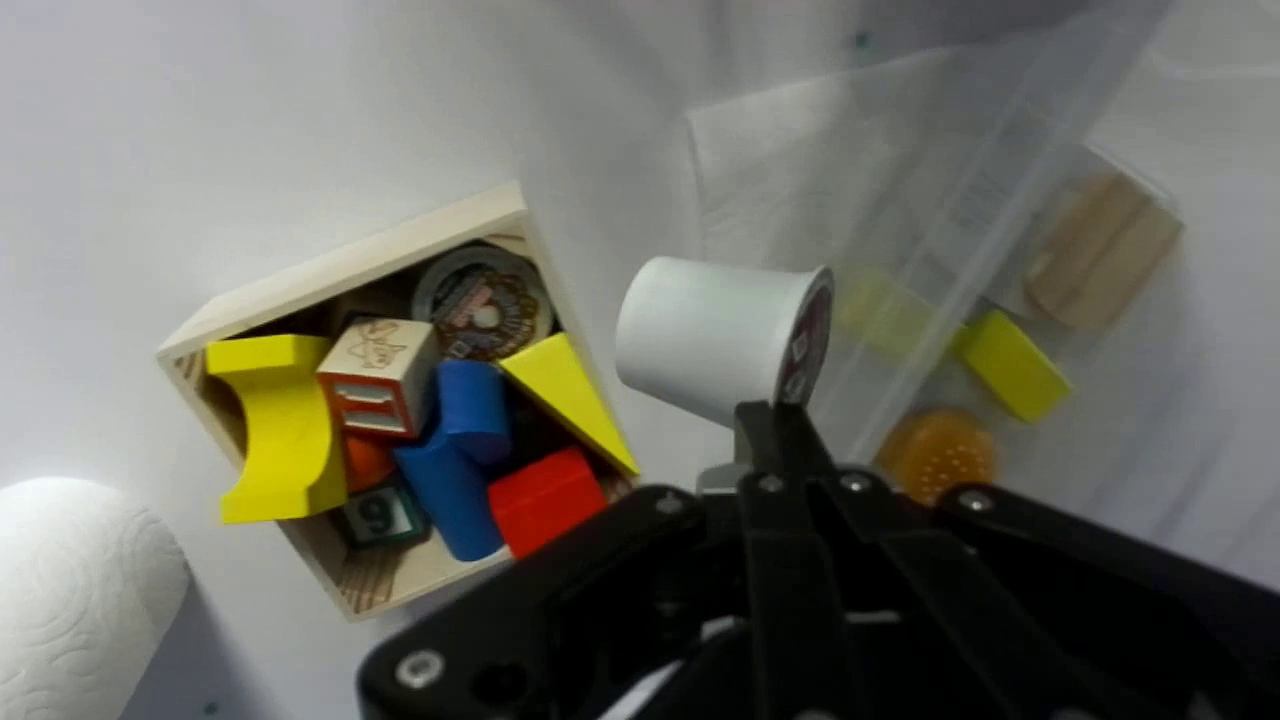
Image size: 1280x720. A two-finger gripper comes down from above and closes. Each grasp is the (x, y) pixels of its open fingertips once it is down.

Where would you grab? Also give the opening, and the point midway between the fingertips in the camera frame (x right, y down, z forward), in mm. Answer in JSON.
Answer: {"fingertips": [[965, 398], [1044, 329]], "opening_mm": 52, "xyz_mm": [187, 0, 379]}

